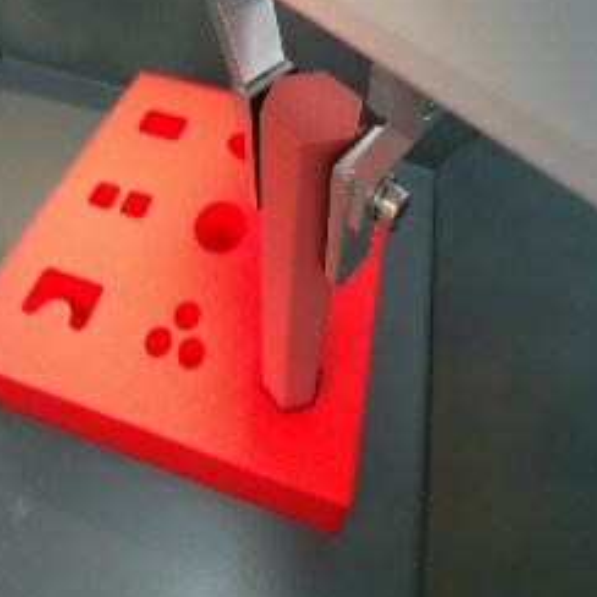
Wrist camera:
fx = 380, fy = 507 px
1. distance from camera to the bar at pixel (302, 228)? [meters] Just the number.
0.136
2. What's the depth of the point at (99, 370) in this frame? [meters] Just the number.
0.207
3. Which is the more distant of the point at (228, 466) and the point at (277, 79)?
point at (228, 466)
